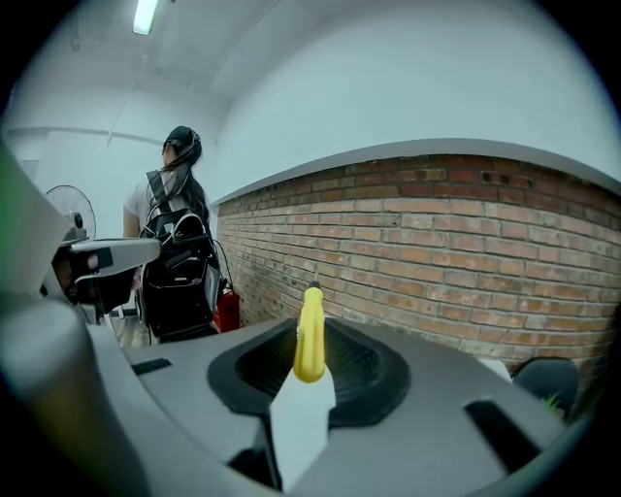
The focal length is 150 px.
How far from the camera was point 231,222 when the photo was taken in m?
1.367

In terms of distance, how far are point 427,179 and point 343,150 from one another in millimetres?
318

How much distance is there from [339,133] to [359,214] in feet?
1.072

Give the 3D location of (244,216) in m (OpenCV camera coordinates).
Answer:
(-0.576, -0.260, 1.196)

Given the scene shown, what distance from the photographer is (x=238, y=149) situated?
1.054m

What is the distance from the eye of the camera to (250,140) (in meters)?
0.914

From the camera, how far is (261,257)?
1000mm

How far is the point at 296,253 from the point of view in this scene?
2.590ft

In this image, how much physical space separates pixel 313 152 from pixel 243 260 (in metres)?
0.999

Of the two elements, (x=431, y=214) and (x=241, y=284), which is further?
(x=241, y=284)

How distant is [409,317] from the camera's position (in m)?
0.439

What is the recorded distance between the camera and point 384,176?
1.661 ft

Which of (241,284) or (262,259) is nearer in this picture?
(262,259)

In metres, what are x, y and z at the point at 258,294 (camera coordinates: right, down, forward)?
(-0.382, 0.353, 1.022)

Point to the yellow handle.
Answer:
[309,335]

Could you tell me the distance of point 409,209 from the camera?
1.490 ft

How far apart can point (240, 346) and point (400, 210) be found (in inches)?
22.80

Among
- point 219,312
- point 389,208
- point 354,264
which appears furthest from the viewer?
point 219,312
